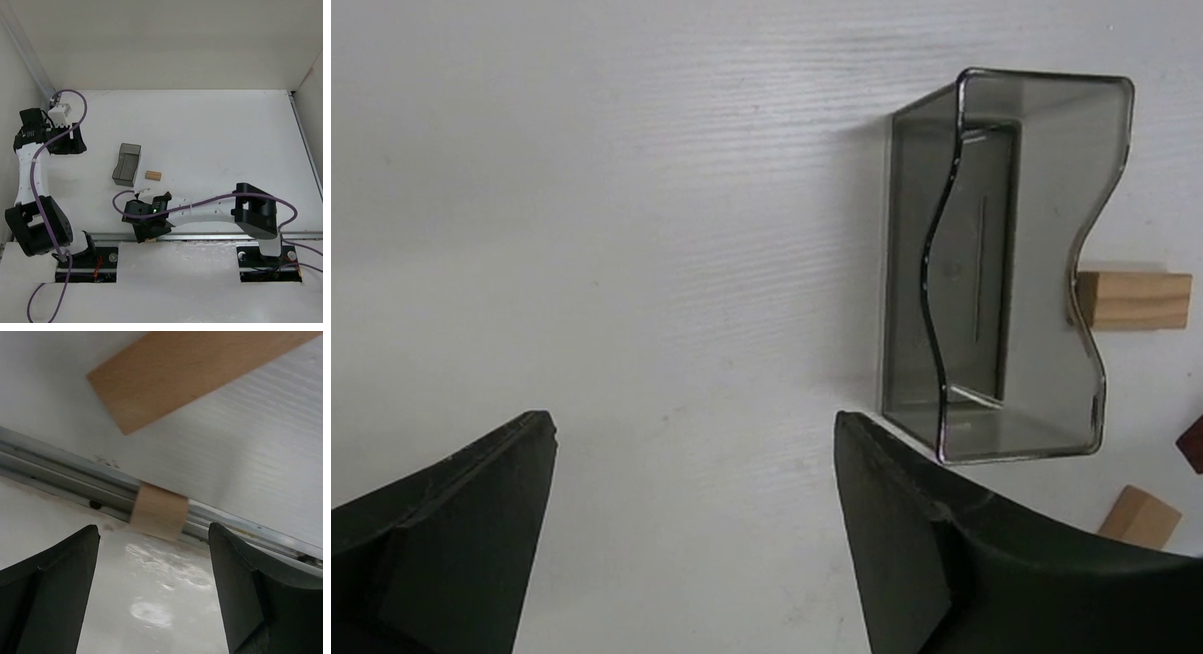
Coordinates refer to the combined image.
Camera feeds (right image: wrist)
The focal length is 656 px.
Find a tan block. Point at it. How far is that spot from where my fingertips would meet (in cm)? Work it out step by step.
Where the fingertips would meet: at (689, 425), depth ≈ 14.9 cm
Tan block: at (1132, 299), depth ≈ 33.7 cm
Forward = object depth - fingertip depth = 33.7 - 14.9 = 18.8 cm
Right of the fingertips ≈ 22.3 cm
Down from the fingertips ≈ -4.5 cm
Total distance = sqrt(forward^2 + right^2 + down^2) = sqrt(18.8^2 + 22.3^2 + (-4.5)^2) = 29.5 cm
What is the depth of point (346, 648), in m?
0.07
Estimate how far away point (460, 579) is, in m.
0.10
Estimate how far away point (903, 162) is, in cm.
31.5
